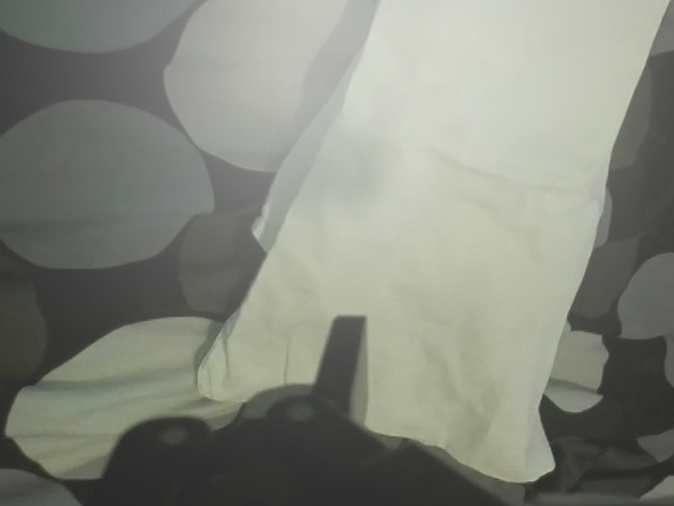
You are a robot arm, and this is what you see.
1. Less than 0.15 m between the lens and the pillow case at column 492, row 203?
no
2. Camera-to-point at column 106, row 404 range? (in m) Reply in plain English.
I'd estimate 0.340 m.
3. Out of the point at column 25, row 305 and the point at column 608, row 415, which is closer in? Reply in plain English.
That would be the point at column 25, row 305.
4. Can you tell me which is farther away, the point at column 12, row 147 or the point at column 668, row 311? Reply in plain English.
It's the point at column 668, row 311.
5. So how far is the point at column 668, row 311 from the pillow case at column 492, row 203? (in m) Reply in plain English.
0.271 m
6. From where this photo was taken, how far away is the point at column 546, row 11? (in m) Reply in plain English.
0.304 m, roughly.
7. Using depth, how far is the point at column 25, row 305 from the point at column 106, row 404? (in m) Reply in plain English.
Estimated: 0.057 m.
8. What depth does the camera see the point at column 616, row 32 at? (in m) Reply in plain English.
Approximately 0.325 m.
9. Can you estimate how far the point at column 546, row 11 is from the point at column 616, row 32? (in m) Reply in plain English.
0.046 m
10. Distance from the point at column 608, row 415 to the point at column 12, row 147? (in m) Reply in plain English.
Best guess: 0.460 m.
